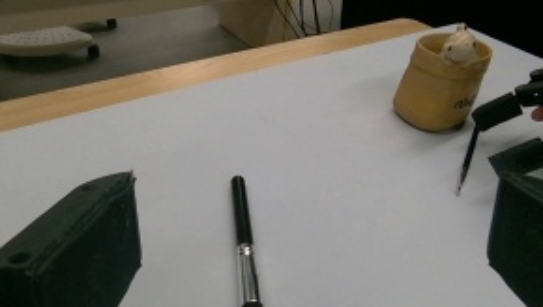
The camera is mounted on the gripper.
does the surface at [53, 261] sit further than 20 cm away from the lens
no

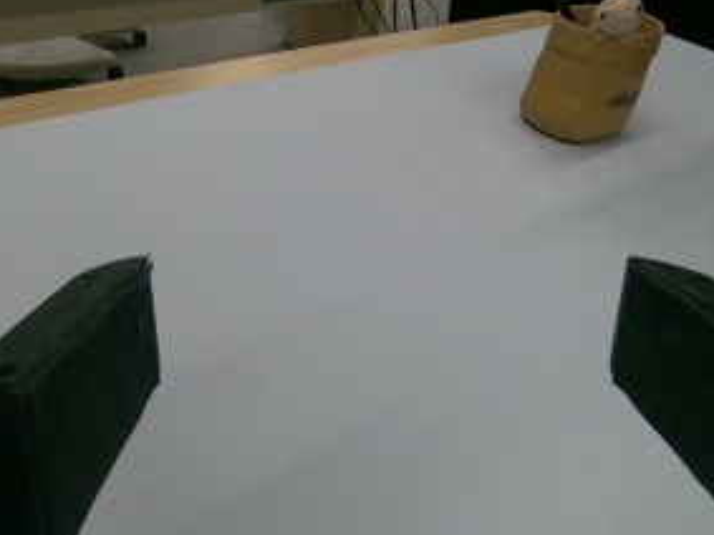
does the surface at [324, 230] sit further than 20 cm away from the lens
yes

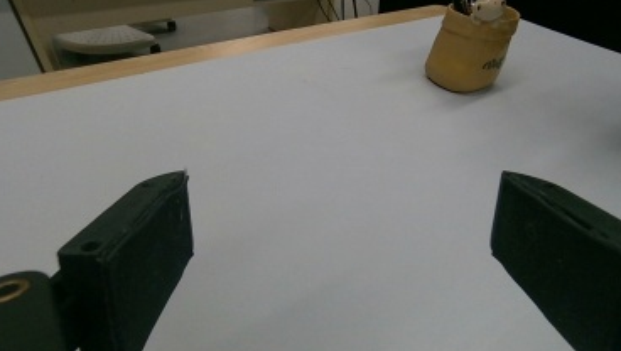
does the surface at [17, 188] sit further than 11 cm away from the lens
yes

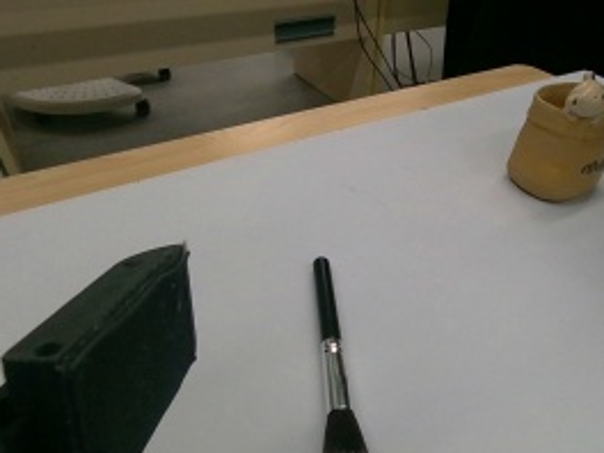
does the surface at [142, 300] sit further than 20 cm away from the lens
no

